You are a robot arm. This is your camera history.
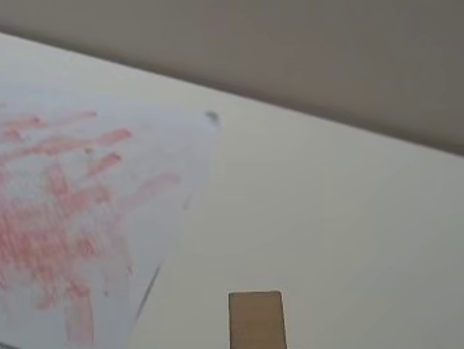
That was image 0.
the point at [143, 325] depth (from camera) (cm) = 26.2
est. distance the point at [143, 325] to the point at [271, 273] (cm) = 7.3
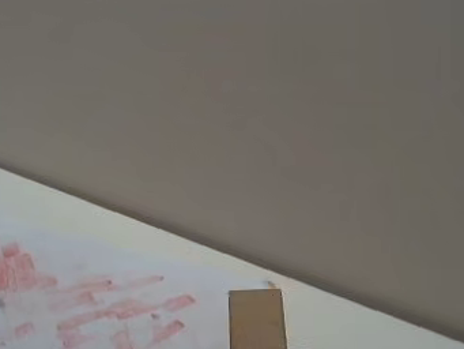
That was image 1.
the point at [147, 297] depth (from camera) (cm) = 36.7
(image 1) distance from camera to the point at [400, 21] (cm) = 28.8
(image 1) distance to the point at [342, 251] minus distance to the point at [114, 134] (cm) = -6.6
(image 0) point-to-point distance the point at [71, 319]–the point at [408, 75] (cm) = 25.3
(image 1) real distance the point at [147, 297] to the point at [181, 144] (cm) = 11.7
